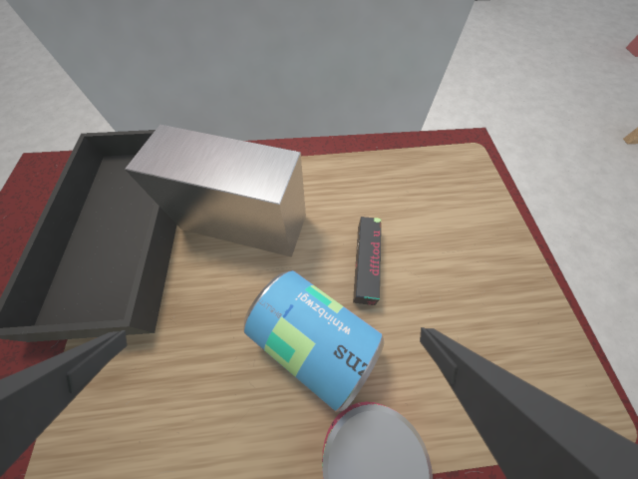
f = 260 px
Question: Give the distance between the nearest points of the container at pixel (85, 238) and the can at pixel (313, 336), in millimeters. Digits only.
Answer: 106

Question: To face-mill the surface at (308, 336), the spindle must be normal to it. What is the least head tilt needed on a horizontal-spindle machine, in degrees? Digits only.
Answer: 79

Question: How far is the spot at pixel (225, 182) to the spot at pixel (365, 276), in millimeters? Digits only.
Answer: 166

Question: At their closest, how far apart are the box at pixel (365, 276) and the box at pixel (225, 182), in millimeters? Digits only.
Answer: 69

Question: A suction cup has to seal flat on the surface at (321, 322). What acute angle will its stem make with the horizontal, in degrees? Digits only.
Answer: 77

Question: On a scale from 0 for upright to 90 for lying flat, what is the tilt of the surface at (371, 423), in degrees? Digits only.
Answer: 90

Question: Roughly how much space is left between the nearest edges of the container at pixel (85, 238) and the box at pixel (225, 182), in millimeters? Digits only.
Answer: 7

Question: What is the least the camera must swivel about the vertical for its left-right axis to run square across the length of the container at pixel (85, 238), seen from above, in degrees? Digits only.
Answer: 4

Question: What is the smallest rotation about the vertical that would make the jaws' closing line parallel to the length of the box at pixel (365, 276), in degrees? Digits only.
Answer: 82

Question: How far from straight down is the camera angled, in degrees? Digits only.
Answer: 27

